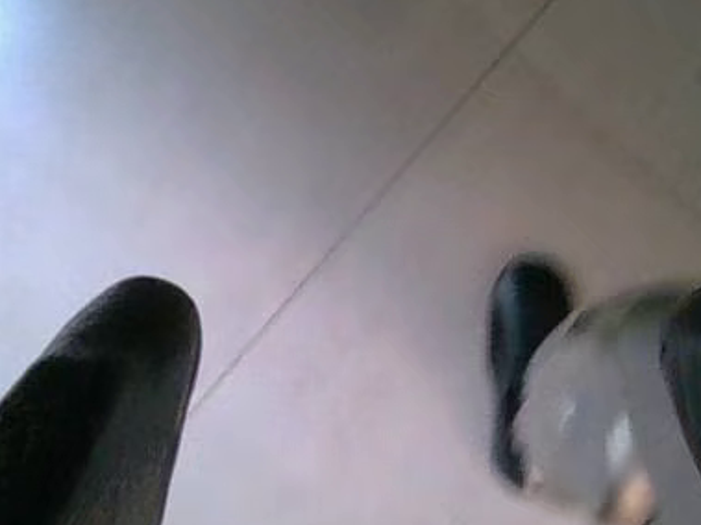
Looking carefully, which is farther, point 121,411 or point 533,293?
point 533,293

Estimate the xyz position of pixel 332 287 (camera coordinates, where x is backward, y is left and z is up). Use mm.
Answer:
(-629, 15, -21)

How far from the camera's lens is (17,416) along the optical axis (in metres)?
0.07

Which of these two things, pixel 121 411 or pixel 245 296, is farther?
pixel 245 296

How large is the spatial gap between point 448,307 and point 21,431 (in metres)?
0.56

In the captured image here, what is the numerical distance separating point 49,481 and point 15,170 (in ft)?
2.17

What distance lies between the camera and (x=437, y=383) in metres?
0.62

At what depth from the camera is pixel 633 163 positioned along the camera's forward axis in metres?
0.60

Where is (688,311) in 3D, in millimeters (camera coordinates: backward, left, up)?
(-97, -45, -6)

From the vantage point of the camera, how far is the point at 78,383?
0.07 m

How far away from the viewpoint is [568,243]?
1.998 feet

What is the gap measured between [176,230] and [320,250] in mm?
123

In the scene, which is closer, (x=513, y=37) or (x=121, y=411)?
(x=121, y=411)

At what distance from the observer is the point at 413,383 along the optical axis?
2.050ft

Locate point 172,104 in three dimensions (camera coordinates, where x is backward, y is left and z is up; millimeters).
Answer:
(-640, 146, 131)

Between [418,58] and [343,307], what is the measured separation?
0.696 feet

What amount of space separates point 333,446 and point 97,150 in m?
0.32

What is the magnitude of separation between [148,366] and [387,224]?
54.3 centimetres

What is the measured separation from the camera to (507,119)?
0.61 meters

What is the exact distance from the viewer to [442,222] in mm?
618

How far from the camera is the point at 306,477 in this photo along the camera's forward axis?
63.7cm
